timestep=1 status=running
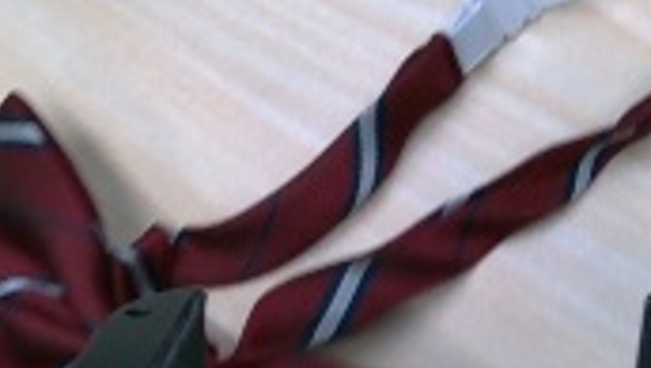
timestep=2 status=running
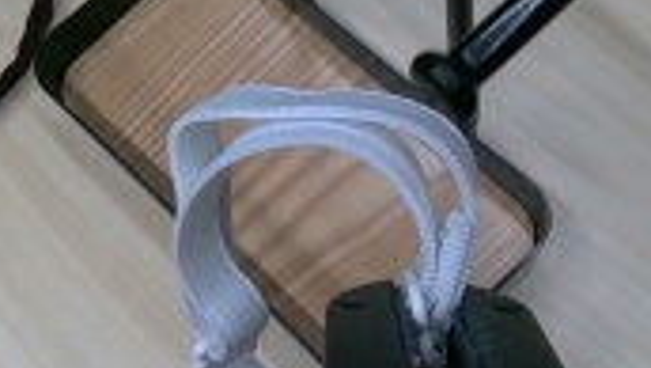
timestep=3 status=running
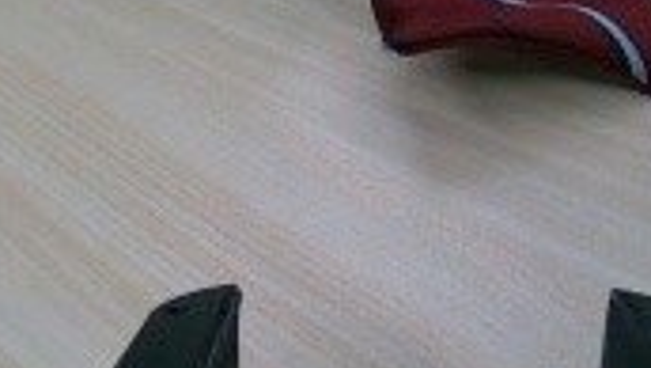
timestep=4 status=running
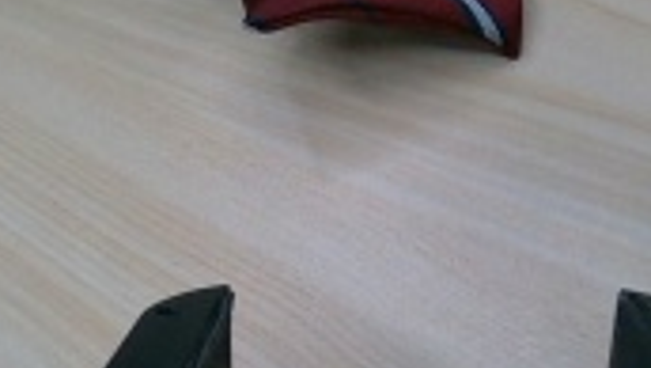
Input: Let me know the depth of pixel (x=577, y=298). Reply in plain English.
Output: The distance from the camera to pixel (x=577, y=298) is 14.8 cm.
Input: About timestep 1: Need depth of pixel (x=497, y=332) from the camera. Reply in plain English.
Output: From the lens, pixel (x=497, y=332) is about 16.2 cm away.
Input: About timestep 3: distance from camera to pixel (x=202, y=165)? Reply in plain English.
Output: Seen from the camera, pixel (x=202, y=165) lies at a depth of 19.3 cm.
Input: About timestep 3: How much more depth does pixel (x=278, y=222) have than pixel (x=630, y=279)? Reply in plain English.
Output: The depth of pixel (x=278, y=222) exceeds that of pixel (x=630, y=279) by 2.6 cm.
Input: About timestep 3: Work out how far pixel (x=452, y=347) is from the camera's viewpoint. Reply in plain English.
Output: From the lens, pixel (x=452, y=347) is about 15.4 cm away.
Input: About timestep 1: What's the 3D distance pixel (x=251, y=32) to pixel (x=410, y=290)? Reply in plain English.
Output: Measured in 3D, the distance from pixel (x=251, y=32) to pixel (x=410, y=290) is 7.5 cm.
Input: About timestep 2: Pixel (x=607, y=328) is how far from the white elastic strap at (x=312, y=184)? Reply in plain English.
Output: The real-world distance between the white elastic strap at (x=312, y=184) and pixel (x=607, y=328) is approximately 12.5 cm.
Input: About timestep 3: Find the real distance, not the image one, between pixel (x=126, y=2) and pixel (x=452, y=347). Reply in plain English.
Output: From pixel (x=126, y=2) to pixel (x=452, y=347) it is 13.4 cm.
